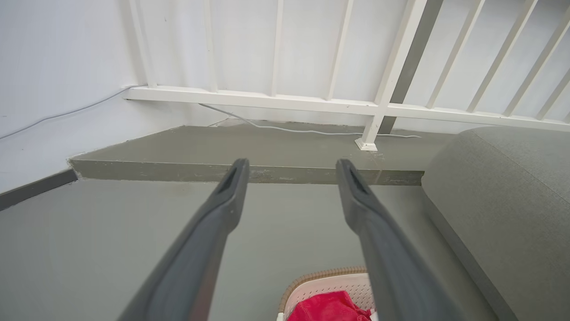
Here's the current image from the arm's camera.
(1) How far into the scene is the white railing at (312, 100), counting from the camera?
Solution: 73.1cm
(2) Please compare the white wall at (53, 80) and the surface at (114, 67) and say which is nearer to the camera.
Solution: The white wall at (53, 80)
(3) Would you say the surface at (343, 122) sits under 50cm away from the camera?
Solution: No
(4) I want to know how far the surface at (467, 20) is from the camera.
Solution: 63.1cm
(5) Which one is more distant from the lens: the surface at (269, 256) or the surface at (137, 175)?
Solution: The surface at (137, 175)
